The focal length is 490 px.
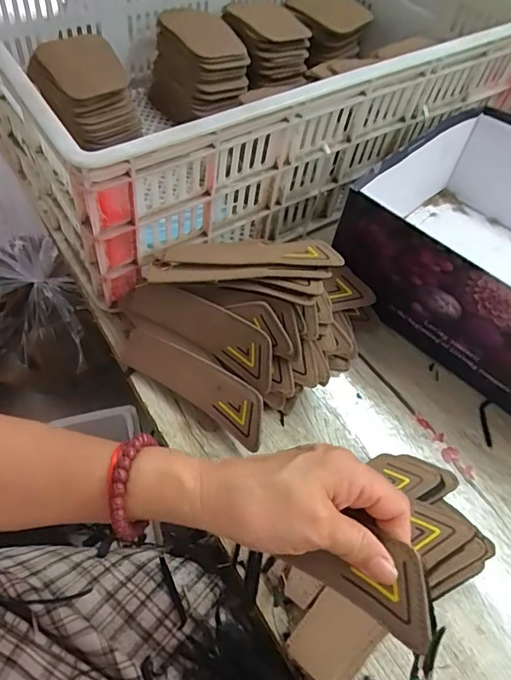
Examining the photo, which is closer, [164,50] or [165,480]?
[165,480]

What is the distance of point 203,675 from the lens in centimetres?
35.0

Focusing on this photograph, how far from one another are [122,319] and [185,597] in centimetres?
27.0

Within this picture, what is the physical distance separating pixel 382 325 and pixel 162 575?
0.33 metres

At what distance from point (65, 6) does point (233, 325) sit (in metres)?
0.62

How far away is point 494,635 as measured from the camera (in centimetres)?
37.6

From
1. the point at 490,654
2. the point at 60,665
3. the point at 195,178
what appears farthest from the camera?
the point at 195,178

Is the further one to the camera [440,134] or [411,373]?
[440,134]

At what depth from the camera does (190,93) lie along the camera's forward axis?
688 mm

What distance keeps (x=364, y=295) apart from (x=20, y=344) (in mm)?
646

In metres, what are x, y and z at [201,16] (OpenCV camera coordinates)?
(-0.082, -0.481, 0.734)

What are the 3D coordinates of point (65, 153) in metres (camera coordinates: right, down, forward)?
(-0.144, -0.140, 0.359)

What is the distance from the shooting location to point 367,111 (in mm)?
530

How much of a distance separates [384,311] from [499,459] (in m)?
0.17

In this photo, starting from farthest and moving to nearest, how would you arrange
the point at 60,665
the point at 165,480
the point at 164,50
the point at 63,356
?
the point at 63,356 > the point at 164,50 > the point at 60,665 > the point at 165,480

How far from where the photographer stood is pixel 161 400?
453mm

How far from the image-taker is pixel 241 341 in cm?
42.9

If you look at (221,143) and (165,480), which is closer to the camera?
(165,480)

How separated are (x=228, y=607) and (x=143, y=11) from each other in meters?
0.80

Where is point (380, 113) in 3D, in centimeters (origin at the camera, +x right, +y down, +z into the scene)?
(13.1, -24.3, 55.0)

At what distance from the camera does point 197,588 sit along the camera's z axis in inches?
14.73

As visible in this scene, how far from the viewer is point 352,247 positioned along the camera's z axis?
51.2 centimetres

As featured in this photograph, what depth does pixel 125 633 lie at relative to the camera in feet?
1.16
